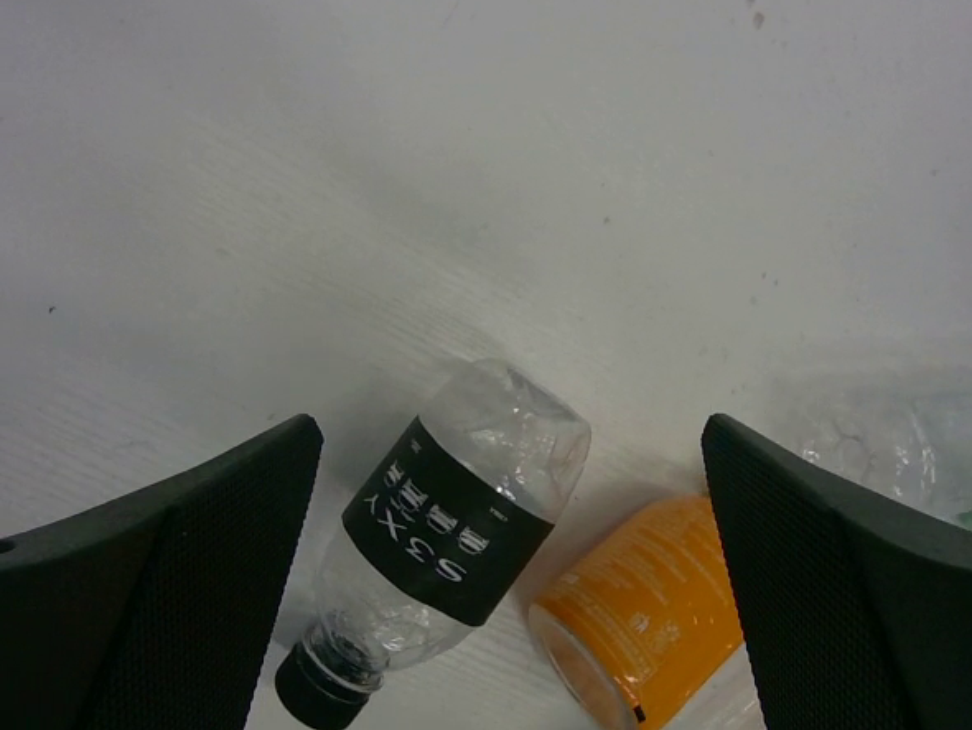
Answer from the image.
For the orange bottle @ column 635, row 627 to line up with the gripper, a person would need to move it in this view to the left.
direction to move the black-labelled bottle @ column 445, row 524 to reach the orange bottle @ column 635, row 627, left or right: right
